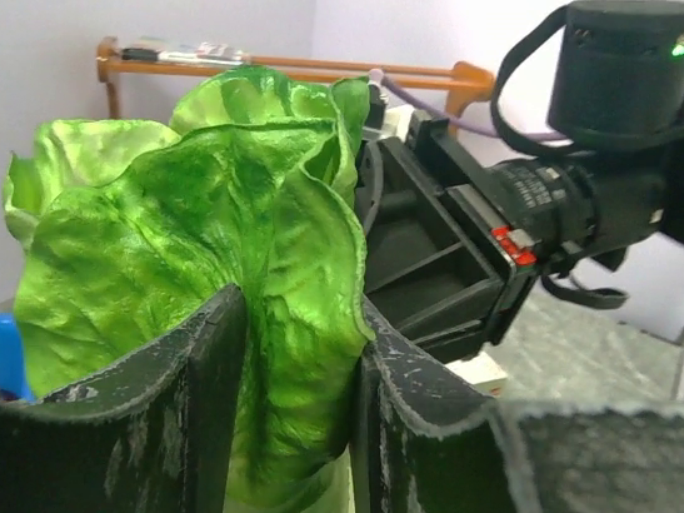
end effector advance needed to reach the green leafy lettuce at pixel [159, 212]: 1.6 cm
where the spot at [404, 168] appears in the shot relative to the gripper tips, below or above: above
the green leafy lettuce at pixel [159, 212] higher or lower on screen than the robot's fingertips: higher
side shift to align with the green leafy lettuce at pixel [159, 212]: left by 3.6 cm
